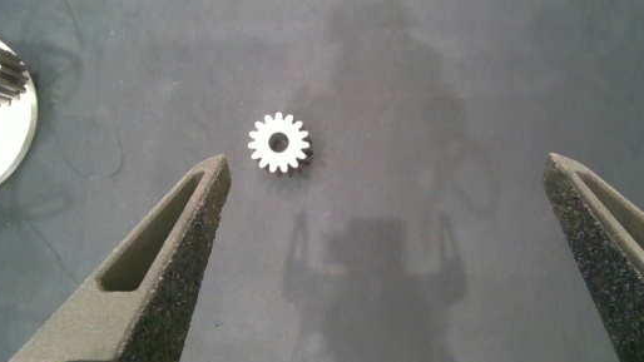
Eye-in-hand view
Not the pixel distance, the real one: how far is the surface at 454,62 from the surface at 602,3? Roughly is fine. Approx. 0.13m.
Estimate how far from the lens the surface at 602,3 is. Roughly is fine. Approx. 0.30m.
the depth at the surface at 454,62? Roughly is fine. Approx. 0.31m.
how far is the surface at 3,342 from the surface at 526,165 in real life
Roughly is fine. Approx. 0.41m.
